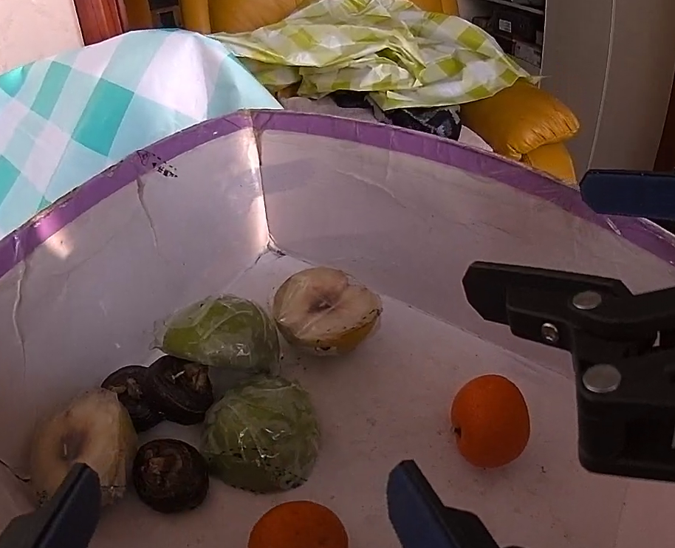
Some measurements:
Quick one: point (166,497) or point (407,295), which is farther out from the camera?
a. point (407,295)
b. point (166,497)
a. point (407,295)
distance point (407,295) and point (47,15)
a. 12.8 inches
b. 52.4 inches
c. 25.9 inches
c. 25.9 inches
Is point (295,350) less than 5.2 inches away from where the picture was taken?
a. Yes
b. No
b. No
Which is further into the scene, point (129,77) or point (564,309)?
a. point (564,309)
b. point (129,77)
b. point (129,77)
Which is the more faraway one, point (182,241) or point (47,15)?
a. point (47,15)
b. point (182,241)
a. point (47,15)
